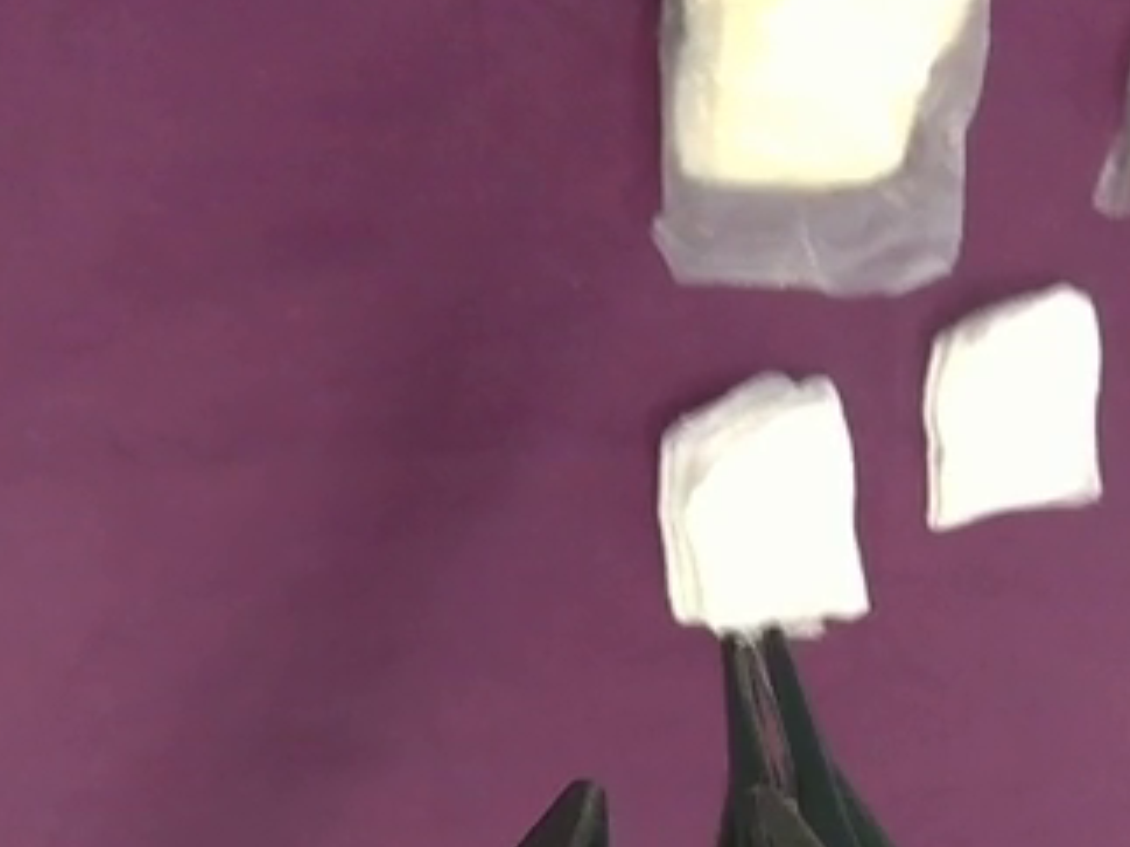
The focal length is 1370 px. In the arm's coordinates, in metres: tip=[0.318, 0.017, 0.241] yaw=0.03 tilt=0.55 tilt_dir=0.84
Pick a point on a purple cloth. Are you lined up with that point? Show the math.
Purple cloth: pixel (141, 155)
Where the gripper would land: (315, 302)
Gap right in the image ≈ -0.035 m
Gap up in the image ≈ 0.037 m
Image right, in the arm's axes = (cos(yaw), sin(yaw)) = (cos(0.03), sin(0.03)) = (1.000, 0.030)
Image up, in the arm's axes = (-sin(yaw), cos(yaw)) = (-0.030, 1.000)
Move = gap right * image right + gap up * image up = -0.035 * (1.000, 0.030) + 0.037 * (-0.030, 1.000) = (-0.036, 0.036) m
New position = tip + move = (0.318, 0.017) + (-0.036, 0.036) = (0.282, 0.053) m
Length of the move = sqrt((-0.036)^2 + 0.036^2) = 0.051 m
Lined up (within 0.02 m)? 0.051 >= 0.02, so no
